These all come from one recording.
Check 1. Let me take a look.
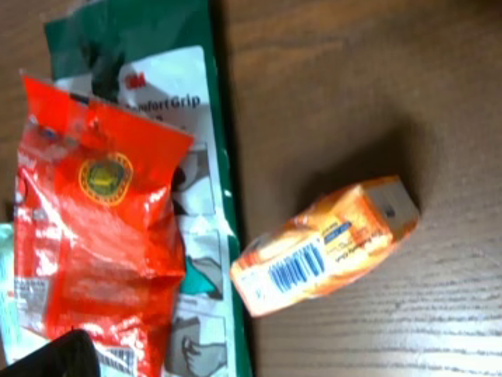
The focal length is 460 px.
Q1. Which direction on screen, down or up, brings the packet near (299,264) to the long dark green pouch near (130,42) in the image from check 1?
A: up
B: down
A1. A

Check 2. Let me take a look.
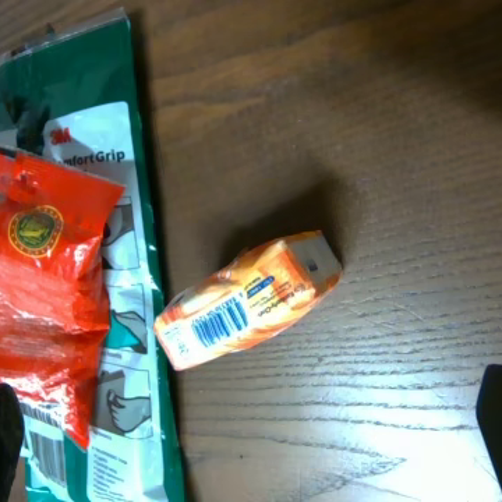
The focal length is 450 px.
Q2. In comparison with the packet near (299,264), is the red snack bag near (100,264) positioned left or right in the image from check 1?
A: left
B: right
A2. A

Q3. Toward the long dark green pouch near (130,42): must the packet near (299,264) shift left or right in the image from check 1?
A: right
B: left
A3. B

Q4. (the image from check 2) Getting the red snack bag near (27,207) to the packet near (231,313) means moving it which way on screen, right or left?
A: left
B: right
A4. B

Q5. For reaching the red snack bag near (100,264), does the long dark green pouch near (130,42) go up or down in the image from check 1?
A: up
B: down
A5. B

